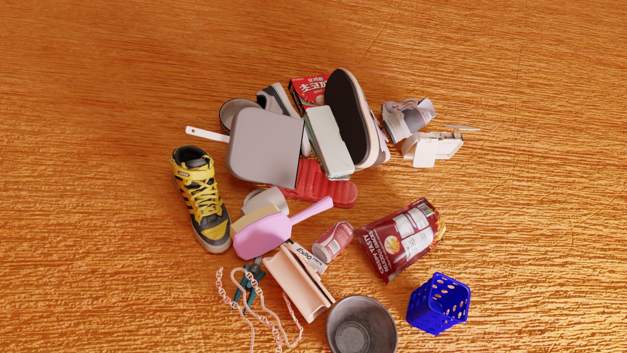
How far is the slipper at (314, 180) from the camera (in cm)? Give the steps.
Edge pixels: (279, 188), (355, 203)
Physical size across the view ~ 18.5 cm
Size in the image = sqrt((355 - 279)**2 + (203 - 188)**2) = 77 px
Focal length ~ 450 px
Distance = focal length * physical size / size in the image = 450 * 18.5 / 77 = 108.1 cm
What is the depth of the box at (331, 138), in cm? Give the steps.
Edge pixels: (313, 107), (343, 179)
Physical size across the view ~ 19.0 cm
Size in the image = sqrt((343 - 313)**2 + (179 - 107)**2) = 78 px
Distance = focal length * physical size / size in the image = 450 * 19.0 / 78 = 109.6 cm
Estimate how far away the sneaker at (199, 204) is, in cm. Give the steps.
Edge pixels: (185, 145), (217, 253)
Physical size across the view ~ 23.6 cm
Size in the image = sqrt((217 - 185)**2 + (253 - 145)**2) = 113 px
Distance = focal length * physical size / size in the image = 450 * 23.6 / 113 = 94.0 cm
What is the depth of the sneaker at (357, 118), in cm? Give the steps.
Edge pixels: (333, 71), (377, 165)
Physical size across the view ~ 26.5 cm
Size in the image = sqrt((377 - 333)**2 + (165 - 71)**2) = 104 px
Distance = focal length * physical size / size in the image = 450 * 26.5 / 104 = 114.7 cm
